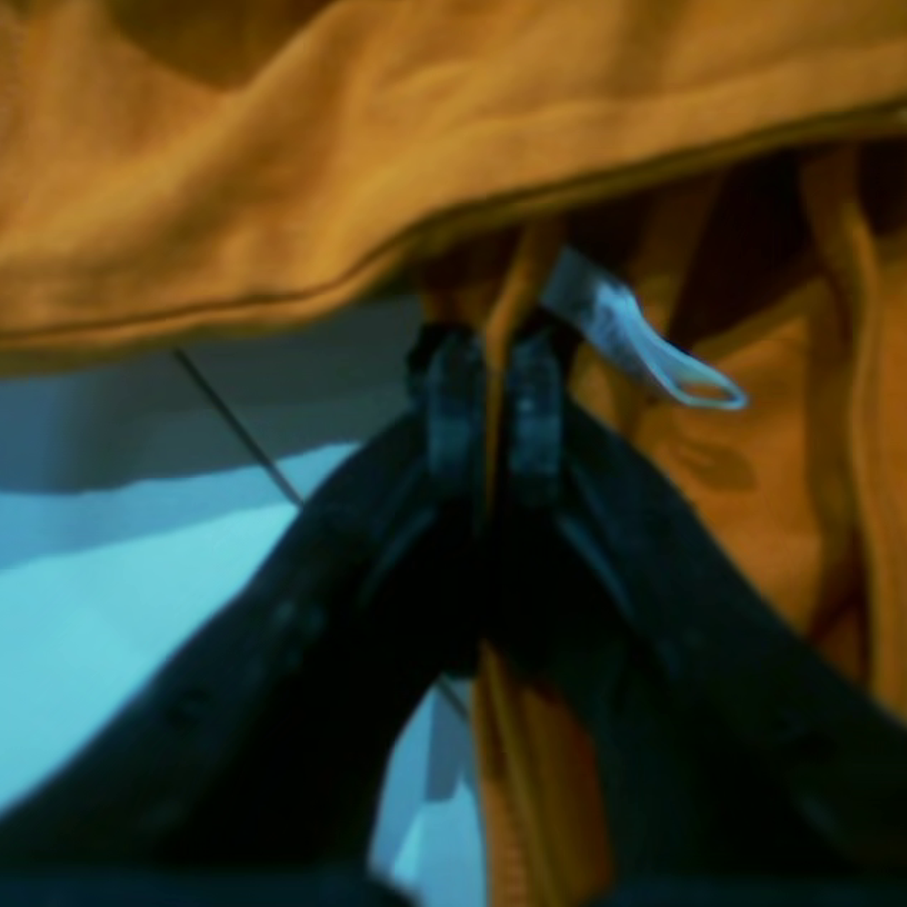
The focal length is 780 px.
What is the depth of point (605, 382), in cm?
12.1
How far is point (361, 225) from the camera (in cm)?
10.5
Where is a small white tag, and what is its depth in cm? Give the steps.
Position in the image: (635, 335)
Endpoints: (552, 269), (718, 408)
Apparent size = √((718 − 552)² + (408 − 269)²) = 217 px
Actual size ≈ 3.4 cm
Distance = focal length × actual size / apparent size = 780 × 3.4 / 217 = 12.2 cm
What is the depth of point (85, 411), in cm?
13.2
